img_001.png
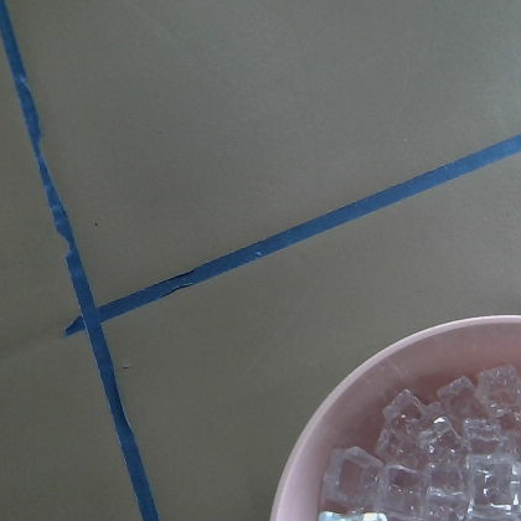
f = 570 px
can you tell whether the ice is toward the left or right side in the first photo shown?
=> right
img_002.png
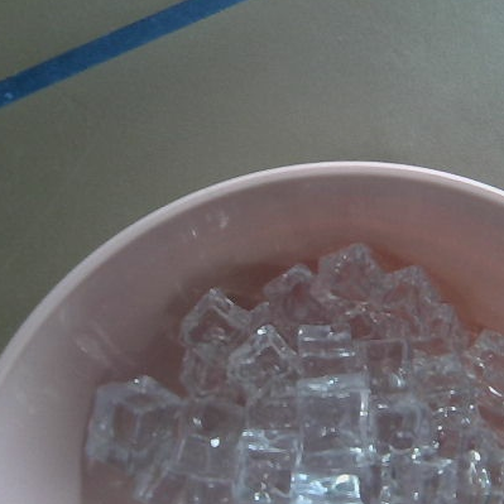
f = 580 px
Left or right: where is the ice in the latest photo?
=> left
